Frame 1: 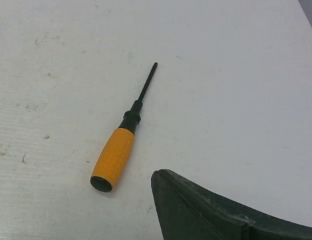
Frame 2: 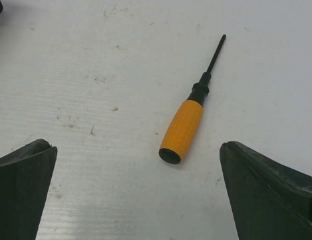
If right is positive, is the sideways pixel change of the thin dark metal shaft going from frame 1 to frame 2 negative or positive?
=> positive
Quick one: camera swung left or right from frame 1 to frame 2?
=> left
